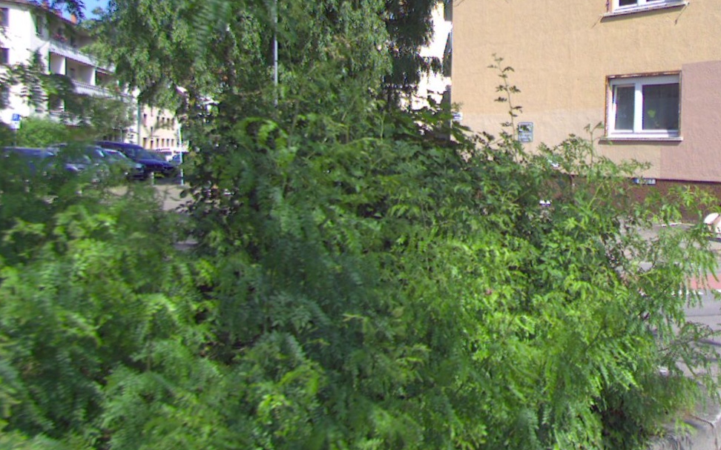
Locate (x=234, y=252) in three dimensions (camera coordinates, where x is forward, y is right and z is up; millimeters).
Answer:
(3943, -646, -130)

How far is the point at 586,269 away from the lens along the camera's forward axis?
34.1 feet

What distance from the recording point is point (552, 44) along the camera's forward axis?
17531 mm

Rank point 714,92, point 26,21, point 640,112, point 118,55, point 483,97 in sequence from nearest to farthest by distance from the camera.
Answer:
point 714,92, point 640,112, point 483,97, point 118,55, point 26,21

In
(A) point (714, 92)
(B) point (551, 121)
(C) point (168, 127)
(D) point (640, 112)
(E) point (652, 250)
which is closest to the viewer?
(C) point (168, 127)

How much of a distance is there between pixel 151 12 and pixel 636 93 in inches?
664

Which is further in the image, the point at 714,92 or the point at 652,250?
the point at 714,92

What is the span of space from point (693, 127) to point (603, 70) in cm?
265

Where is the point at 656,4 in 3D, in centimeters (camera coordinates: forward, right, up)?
(1522, 645, 461)

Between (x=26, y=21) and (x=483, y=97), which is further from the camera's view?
(x=26, y=21)

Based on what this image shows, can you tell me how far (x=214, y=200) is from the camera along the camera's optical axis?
410 cm

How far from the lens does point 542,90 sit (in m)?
17.8

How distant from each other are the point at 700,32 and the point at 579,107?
3374mm

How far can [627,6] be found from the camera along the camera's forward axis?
52.2ft

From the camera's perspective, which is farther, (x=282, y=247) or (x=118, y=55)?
(x=118, y=55)

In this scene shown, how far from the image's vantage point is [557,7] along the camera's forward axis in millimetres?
17328

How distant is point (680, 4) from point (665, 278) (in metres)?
7.77

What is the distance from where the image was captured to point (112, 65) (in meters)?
27.4

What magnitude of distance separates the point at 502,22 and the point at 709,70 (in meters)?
6.14

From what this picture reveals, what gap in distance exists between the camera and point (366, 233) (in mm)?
3805

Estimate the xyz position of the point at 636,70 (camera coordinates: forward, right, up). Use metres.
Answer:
(15.63, 6.12, 3.29)

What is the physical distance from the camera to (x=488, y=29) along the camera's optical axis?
19.3 m

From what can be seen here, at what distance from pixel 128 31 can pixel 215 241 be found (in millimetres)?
24746
